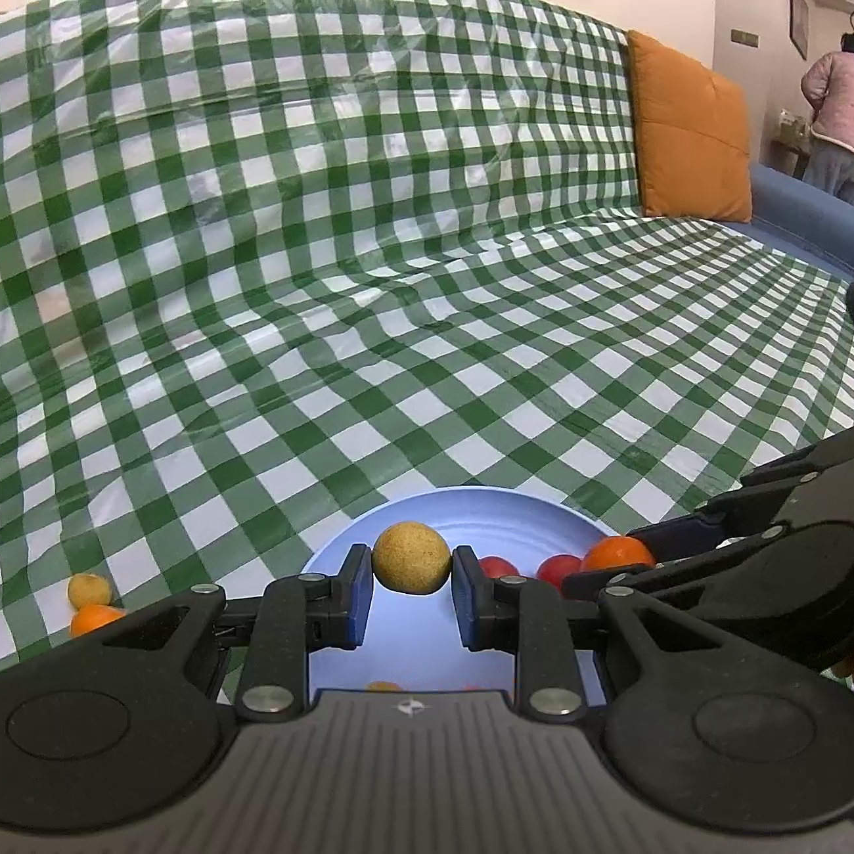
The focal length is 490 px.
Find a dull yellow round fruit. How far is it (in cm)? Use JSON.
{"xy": [410, 557], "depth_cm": 14.4}
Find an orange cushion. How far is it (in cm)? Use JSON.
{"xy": [691, 132], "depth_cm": 80.8}
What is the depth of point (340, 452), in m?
0.354
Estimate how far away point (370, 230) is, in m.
0.576
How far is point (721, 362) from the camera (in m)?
0.474
